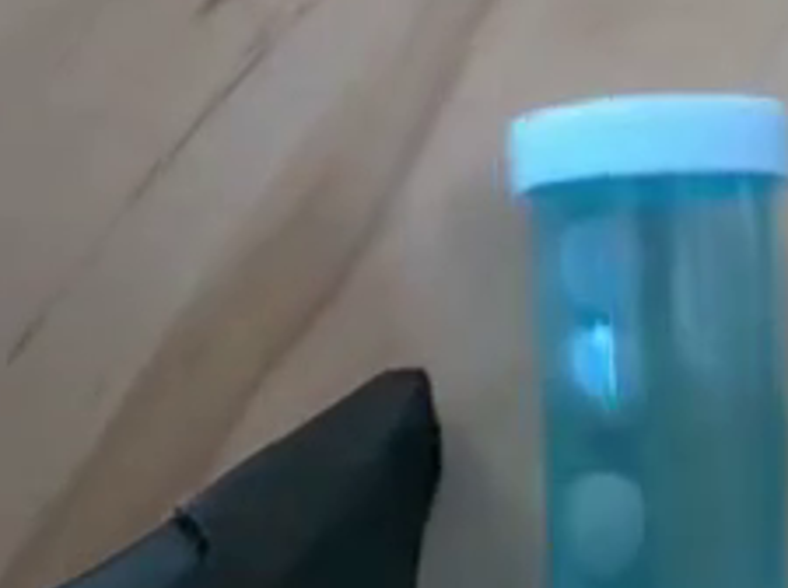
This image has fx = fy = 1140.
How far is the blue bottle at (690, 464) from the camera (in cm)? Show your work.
Real size ~ 2.4 cm
Edge pixels: (544, 468), (786, 462)
Size in the image = sqrt((786 - 544)**2 + (468 - 462)**2) = 242 px
Depth = focal length * real size / size in the image = 1140 * 2.4 / 242 = 11.3 cm
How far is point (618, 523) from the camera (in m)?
0.105
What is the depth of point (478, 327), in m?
0.118
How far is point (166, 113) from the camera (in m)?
0.110
